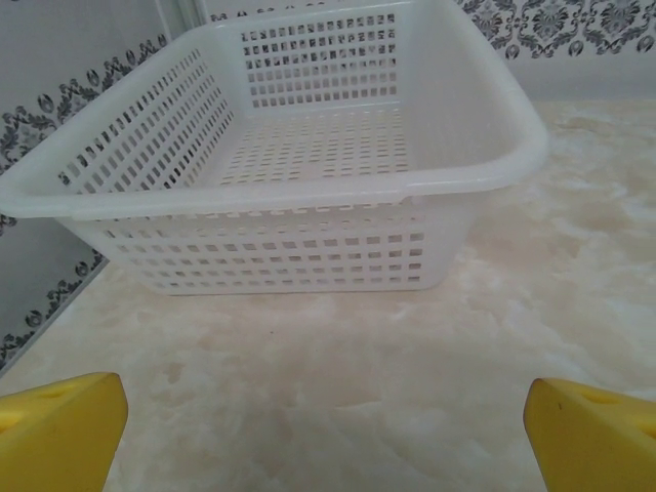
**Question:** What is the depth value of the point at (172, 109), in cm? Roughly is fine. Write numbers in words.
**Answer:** thirty-five centimetres

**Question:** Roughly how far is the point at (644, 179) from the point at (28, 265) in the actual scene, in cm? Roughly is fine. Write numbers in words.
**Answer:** forty-eight centimetres

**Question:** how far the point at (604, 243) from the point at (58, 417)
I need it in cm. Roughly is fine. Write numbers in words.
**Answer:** thirty centimetres

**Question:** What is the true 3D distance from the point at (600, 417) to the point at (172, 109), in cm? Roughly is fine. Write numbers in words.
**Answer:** thirty-six centimetres

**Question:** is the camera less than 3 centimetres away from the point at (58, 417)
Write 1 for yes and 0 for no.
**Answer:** 0

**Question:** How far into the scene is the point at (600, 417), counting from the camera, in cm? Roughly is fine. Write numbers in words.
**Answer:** seven centimetres

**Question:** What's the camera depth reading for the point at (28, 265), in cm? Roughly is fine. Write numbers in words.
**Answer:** thirty-one centimetres

